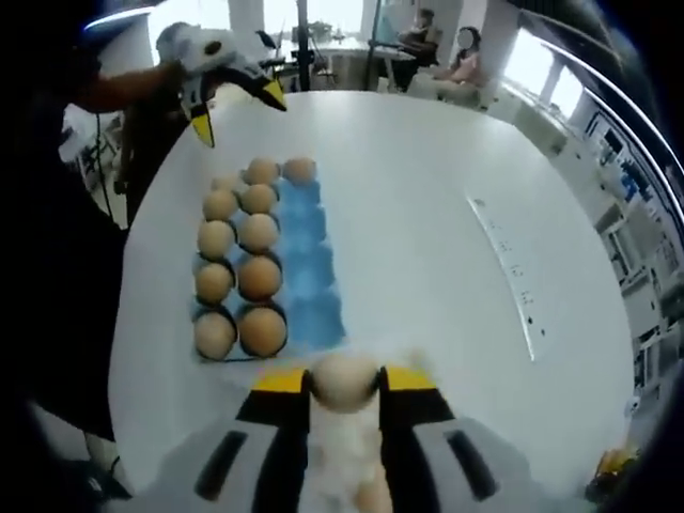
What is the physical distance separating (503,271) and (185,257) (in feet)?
1.362

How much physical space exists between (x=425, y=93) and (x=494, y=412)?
2249mm

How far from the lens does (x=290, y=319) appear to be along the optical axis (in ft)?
0.592

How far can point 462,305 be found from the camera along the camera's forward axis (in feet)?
0.735

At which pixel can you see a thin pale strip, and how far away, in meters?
(512,278), 0.246 meters

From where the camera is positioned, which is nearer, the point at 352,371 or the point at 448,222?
the point at 352,371

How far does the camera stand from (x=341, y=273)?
9.19 inches

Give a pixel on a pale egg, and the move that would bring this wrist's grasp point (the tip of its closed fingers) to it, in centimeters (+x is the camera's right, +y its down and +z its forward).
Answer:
(343, 379), offset (-1.2, 0.2, -2.8)

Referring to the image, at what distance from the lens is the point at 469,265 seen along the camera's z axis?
250 millimetres

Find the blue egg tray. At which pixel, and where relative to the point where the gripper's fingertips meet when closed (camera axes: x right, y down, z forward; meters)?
(312, 274), offset (-0.041, -0.045, 0.081)

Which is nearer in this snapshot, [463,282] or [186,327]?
[186,327]

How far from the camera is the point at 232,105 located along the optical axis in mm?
472

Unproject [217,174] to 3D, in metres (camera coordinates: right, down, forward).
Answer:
(-0.208, -0.144, 0.306)

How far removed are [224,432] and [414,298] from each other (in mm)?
209

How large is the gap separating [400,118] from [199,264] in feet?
1.666

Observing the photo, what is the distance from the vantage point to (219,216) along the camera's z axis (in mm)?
210

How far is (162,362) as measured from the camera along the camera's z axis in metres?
0.165

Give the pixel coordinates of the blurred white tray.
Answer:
(326, 460)

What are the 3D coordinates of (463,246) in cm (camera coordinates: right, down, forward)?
(15.5, -2.1, 26.5)

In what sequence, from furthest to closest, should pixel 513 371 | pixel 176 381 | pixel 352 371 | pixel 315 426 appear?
pixel 513 371 → pixel 176 381 → pixel 315 426 → pixel 352 371

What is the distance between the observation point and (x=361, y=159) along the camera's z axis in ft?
1.100
